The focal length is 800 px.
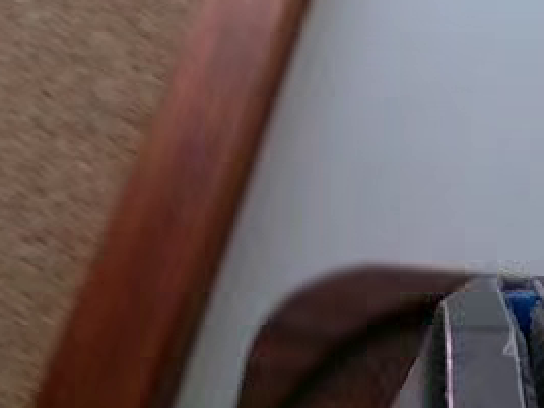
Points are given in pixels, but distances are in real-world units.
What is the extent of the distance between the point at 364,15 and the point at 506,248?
68 mm

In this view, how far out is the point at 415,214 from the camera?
158mm

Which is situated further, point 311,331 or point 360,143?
point 360,143

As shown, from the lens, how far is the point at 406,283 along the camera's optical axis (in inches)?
5.67

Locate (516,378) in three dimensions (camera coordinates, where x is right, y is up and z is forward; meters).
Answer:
(0.023, -0.016, 0.070)

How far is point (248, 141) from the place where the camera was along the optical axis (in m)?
0.16

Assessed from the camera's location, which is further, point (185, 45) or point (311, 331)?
point (185, 45)

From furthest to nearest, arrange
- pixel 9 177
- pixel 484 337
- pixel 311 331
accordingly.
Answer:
1. pixel 9 177
2. pixel 311 331
3. pixel 484 337

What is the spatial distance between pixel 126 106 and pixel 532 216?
0.09 metres

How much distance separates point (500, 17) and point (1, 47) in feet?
0.36

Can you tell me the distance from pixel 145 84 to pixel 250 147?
0.03m

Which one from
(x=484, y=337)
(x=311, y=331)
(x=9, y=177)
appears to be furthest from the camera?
(x=9, y=177)

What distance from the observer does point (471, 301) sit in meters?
0.08

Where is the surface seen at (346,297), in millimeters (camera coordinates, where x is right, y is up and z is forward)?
(14, -17, 144)

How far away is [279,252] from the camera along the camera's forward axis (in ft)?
0.52

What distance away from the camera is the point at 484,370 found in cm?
7.0

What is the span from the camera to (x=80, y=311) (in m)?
0.14

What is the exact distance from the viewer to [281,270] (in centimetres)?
15.5

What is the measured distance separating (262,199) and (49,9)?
0.07 meters

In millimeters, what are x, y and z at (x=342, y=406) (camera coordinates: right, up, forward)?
(12, -34, 133)

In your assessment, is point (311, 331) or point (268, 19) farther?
point (268, 19)

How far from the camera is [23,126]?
17.0 cm
